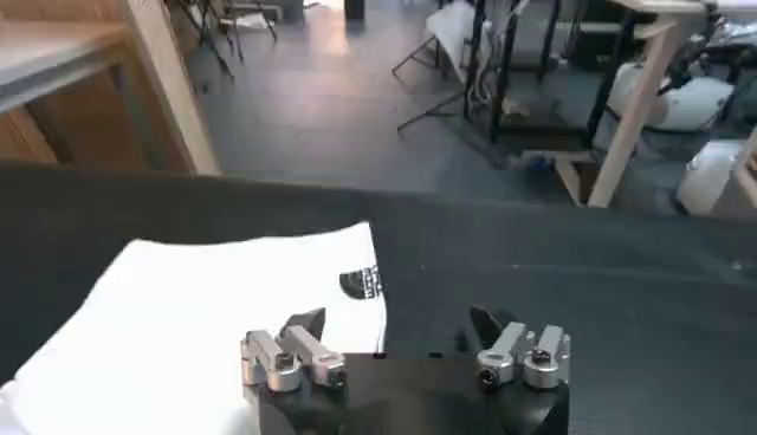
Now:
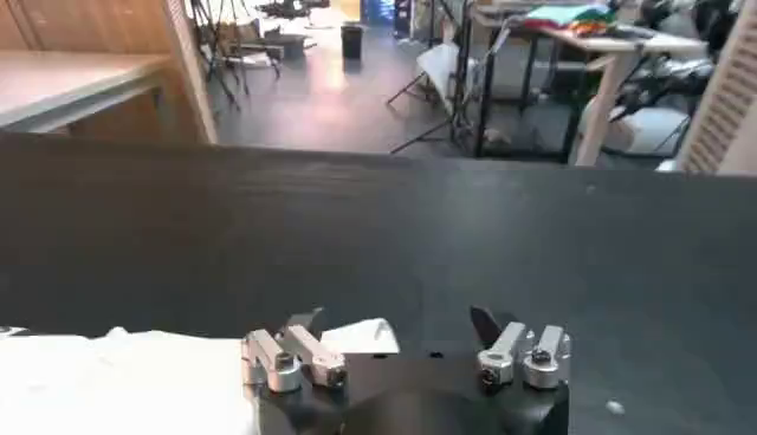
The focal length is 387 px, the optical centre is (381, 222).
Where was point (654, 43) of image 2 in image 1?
[727, 2]
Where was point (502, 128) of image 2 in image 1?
[519, 99]
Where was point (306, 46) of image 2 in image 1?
[306, 5]
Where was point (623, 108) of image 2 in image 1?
[668, 80]
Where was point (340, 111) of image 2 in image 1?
[342, 80]
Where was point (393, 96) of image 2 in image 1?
[399, 63]
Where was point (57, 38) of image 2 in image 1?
out of view
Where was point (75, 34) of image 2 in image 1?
out of view
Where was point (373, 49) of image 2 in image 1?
[377, 7]
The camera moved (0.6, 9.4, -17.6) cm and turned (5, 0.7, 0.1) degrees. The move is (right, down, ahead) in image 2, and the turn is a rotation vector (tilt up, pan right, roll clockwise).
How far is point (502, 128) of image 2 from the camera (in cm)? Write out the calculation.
Match in image 1: (519, 99)
Lens distortion: small
Without the rotation = (519, 99) rotated by (-5, -0.7, -0.1) degrees = (510, 135)
Disparity in x = 510 - 502 = 8 px, too small to triangulate
Estimated depth: about 286.9 cm
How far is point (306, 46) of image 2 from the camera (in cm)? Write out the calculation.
Match in image 1: (306, 5)
Lens distortion: small
Without the rotation = (306, 5) rotated by (-5, -0.7, -0.1) degrees = (304, 47)
Disparity in x = 304 - 306 = -2 px, too small to triangulate
Estimated depth: about 543.7 cm
